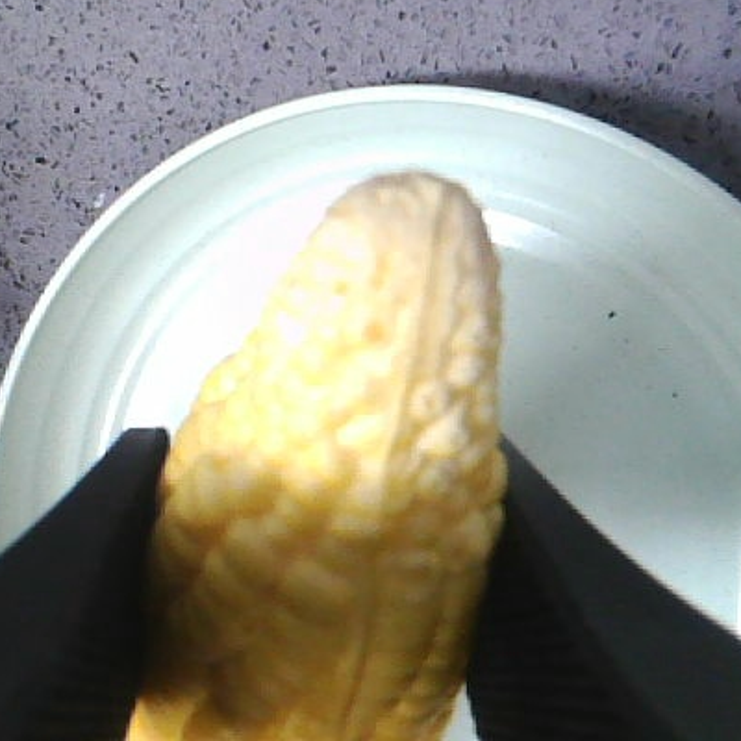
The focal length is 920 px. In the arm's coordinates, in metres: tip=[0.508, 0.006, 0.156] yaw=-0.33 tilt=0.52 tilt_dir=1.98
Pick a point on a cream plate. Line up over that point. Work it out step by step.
Cream plate: at (693, 388)
Where the gripper would land: (317, 499)
Gap right in the picture ≈ 0.049 m
Gap up in the picture ≈ 0.009 m
Picture right, in the arm's axes = (cos(yaw), sin(yaw)) = (cos(-0.33), sin(-0.33)) = (0.946, -0.324)
Picture up, in the arm's axes = (-sin(yaw), cos(yaw)) = (0.324, 0.946)
Move = gap right × picture right + gap up × picture up = 0.049 × (0.946, -0.324) + 0.009 × (0.324, 0.946) = (0.049, -0.007) m
Target = tip + move = (0.508, 0.006) + (0.049, -0.007) = (0.557, -0.001) m
Distance to move = √(0.049² + (-0.007)²) = 0.049 m
Lined up before the move (within 0.02 m)? 0.049 ≥ 0.02, so no
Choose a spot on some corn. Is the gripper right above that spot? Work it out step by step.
Corn: at (336, 480)
Where the gripper would land: (317, 499)
Gap right in the picture ≈ 0.012 m
Gap up in the picture ≈ 0.009 m
Picture right, in the arm's axes = (cos(yaw), sin(yaw)) = (cos(-0.33), sin(-0.33)) = (0.946, -0.324)
Picture up, in the arm's axes = (-sin(yaw), cos(yaw)) = (0.324, 0.946)
Move = gap right × picture right + gap up × picture up = 0.012 × (0.946, -0.324) + 0.009 × (0.324, 0.946) = (0.014, 0.005) m
Target = tip + move = (0.508, 0.006) + (0.014, 0.005) = (0.522, 0.011) m
Distance to move = √(0.014² + 0.005²) = 0.015 m
Lined up (within 0.02 m)? 0.015 < 0.02, so yes
